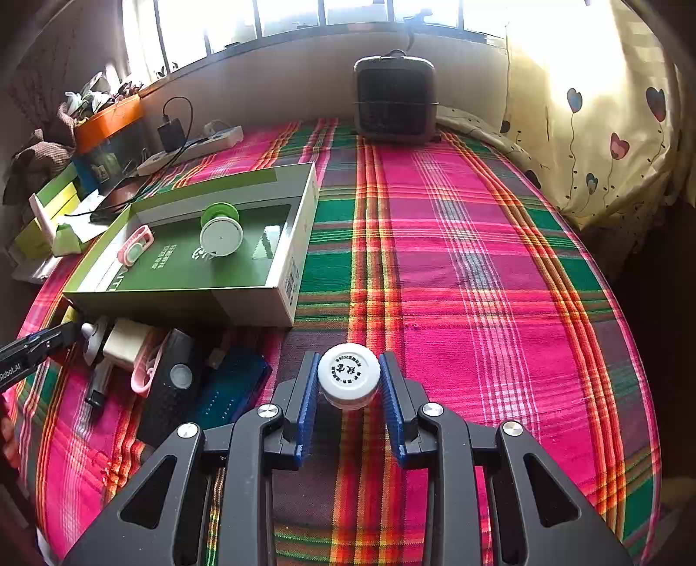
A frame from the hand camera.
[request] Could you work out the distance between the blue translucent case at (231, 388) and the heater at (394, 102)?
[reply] 36.6 cm.
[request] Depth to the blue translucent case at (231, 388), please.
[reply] 11.6 cm.
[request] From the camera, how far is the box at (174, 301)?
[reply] 13.5 cm.
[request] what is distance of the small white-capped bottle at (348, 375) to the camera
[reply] 10.9 cm.
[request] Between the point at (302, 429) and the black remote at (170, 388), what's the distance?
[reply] 8.3 cm.
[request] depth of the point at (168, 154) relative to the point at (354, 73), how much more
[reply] 13.4 cm.
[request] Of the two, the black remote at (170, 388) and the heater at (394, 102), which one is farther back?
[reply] The heater.
